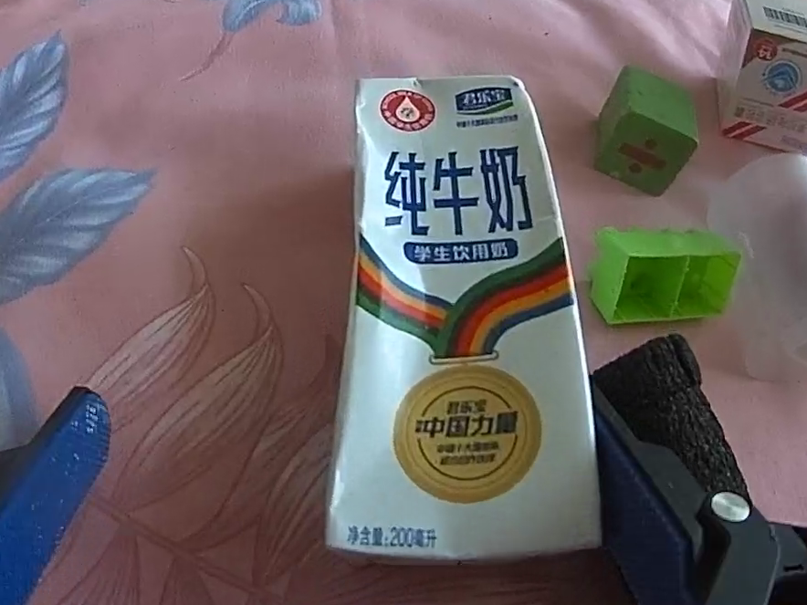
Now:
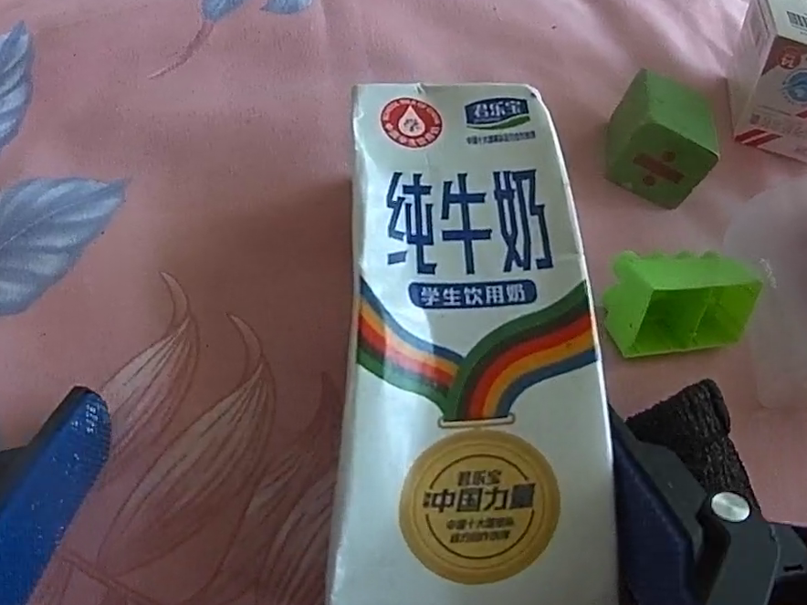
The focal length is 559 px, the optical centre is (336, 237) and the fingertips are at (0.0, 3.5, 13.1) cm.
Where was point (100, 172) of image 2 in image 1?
[130, 163]
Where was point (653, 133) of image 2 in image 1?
[634, 123]
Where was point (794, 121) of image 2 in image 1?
[777, 112]
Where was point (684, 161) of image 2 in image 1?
[665, 147]
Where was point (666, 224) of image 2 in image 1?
[652, 208]
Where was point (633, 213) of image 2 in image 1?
[619, 199]
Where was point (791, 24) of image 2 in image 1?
[767, 18]
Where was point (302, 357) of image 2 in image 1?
[308, 321]
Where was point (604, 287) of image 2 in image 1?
[588, 260]
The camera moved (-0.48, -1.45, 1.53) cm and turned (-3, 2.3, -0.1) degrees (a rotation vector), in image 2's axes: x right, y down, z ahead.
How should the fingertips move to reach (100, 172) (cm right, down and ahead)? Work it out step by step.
Match in image 1: (130, 163)
Lens distortion: large, but it has little effect on this depth
With the camera's turn undone = (130, 163) rotated by (3, -2.3, 0.1) degrees = (102, 131)
Shift in y = 131 - 172 = -41 px
Pixels from centre = 131 - 237 = -106 px
Depth = (focal length · move down - pixels from centre · move ahead) / shift = (559 · (-1.45) - (-106) · 1.53) / (-41) = (-810.55 - (-162.18)) / (-41) = -648.37 / (-41) = 15.8 cm
Right of the camera ≈ -7.1 cm
Down from the camera ≈ -1.9 cm
Offset = (right, down, depth) - fingertips = (-7.1, -1.9, 15.8) - (0.0, 3.5, 13.1) = (-7.1, -5.4, 2.7) cm
Between the fingers? no
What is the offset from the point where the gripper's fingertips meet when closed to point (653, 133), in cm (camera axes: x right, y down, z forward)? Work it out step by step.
Match in image 1: (634, 123)
Lens distortion: large, but it has little effect on this depth
With the camera's turn undone = (634, 123) rotated by (3, -2.3, 0.1) degrees = (609, 95)
Shift in x = 609 - 653 = -44 px
Pixels from centre = 609 - 336 = 273 px
Depth = (focal length · move right - pixels from centre · move ahead) / shift = (559 · (-0.48) - 273 · 1.53) / (-44) = (-268.32 - 417.69) / (-44) = -686.01 / (-44) = 15.6 cm
Right of the camera ≈ 10.1 cm
Down from the camera ≈ -3.3 cm
Offset = (right, down, depth) - fingertips = (10.1, -3.3, 15.6) - (0.0, 3.5, 13.1) = (10.1, -6.8, 2.5) cm
Between the fingers? no
